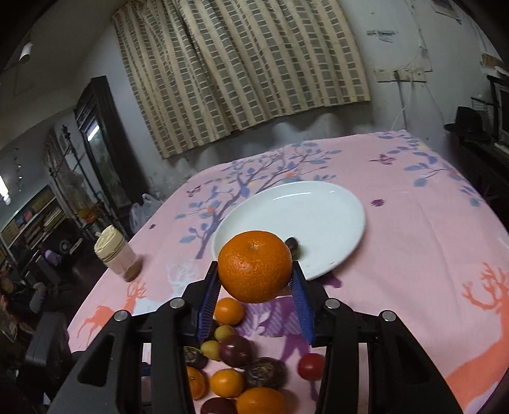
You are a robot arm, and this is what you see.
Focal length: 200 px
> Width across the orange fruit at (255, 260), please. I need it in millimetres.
42 millimetres
